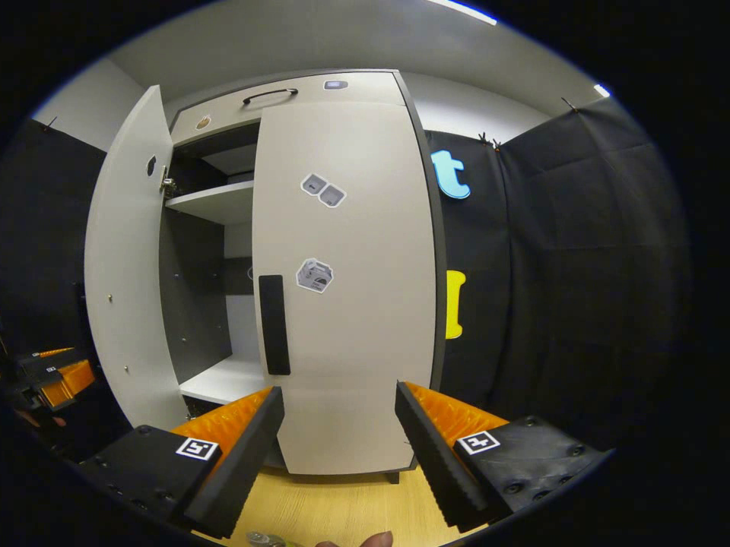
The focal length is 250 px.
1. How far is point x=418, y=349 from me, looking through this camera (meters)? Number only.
0.315
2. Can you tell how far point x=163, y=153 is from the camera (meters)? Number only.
0.305
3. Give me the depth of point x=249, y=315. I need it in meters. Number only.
0.652
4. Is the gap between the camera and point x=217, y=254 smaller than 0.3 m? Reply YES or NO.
NO
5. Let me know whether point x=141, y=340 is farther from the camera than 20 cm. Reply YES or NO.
YES
